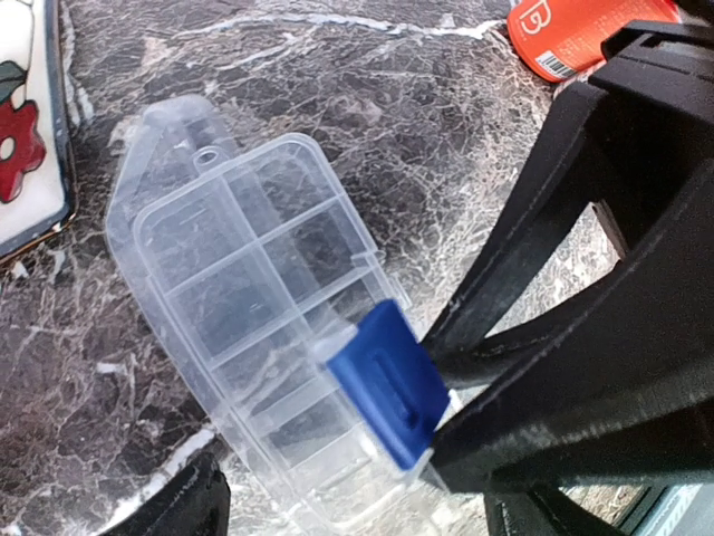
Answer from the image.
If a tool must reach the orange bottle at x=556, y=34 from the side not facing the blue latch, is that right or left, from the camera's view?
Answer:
right
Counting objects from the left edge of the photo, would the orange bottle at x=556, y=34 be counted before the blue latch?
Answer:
no
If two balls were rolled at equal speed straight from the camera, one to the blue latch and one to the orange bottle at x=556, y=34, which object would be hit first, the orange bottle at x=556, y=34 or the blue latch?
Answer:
the blue latch
